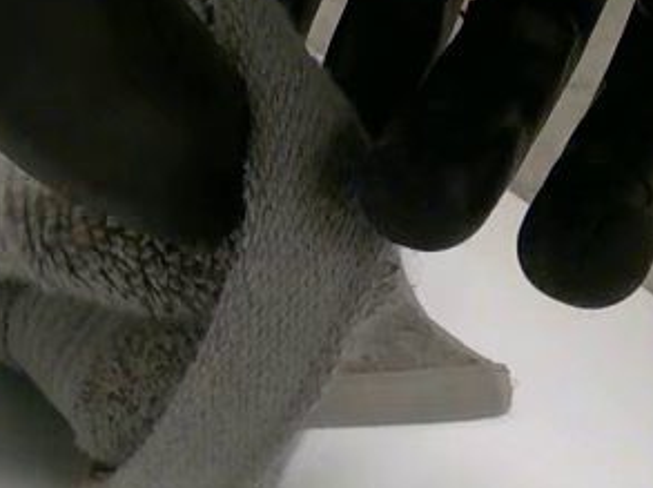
Looking at the point at 520,484 and the point at 616,397, the one further back is the point at 616,397.
Looking through the camera, the point at 540,413 is about 0.40 m away.
The camera depth at the point at 598,486 is 0.37 m.
Along the camera's viewing axis, the point at 593,469 is 0.38 m out.
The 3D distance between the point at 520,484 and the point at 593,469 comes to 0.05 m.
